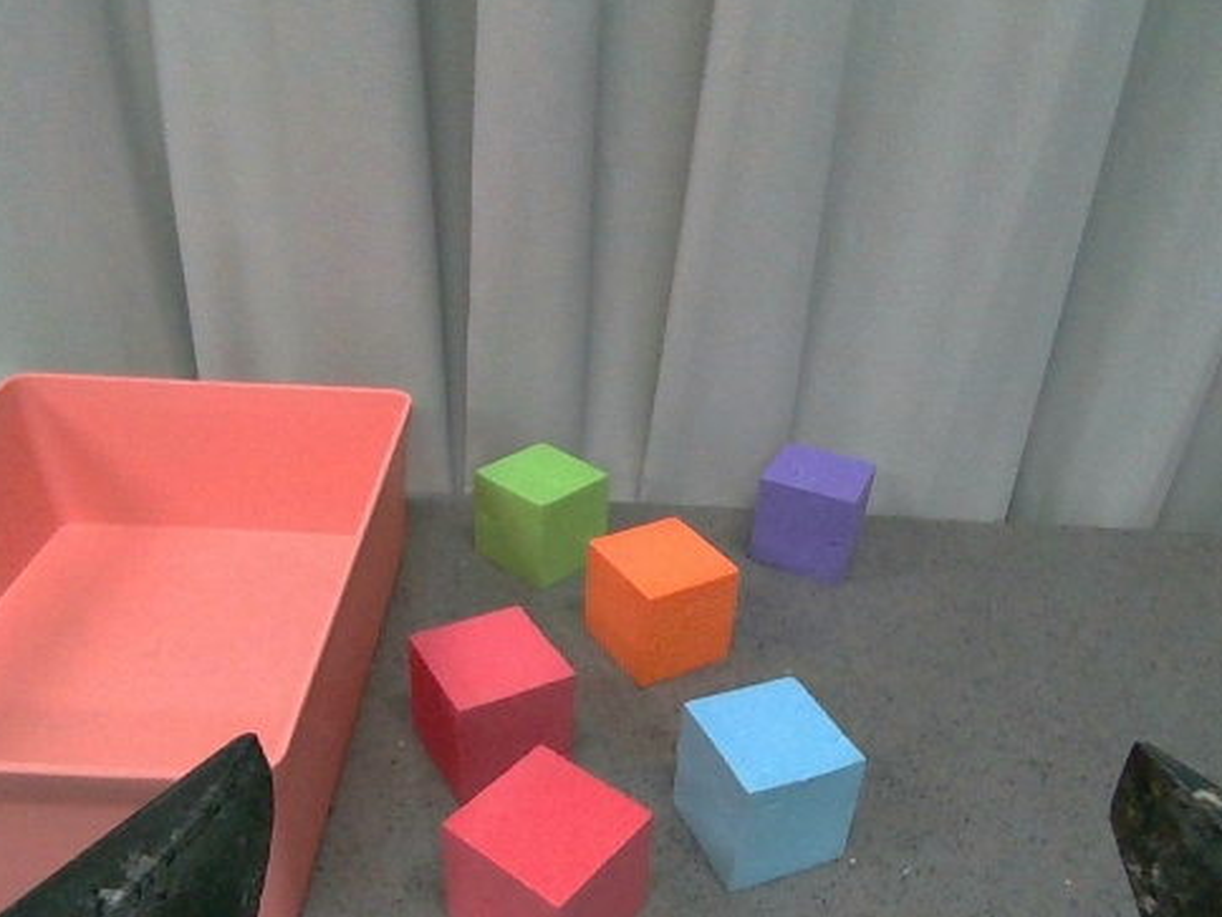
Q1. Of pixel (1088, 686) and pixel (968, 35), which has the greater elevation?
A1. pixel (968, 35)

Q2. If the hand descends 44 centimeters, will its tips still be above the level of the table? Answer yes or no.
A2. no

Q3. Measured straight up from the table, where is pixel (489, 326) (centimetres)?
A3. 13.1

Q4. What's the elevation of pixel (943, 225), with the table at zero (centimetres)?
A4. 20.6

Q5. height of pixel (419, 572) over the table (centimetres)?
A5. 0.0

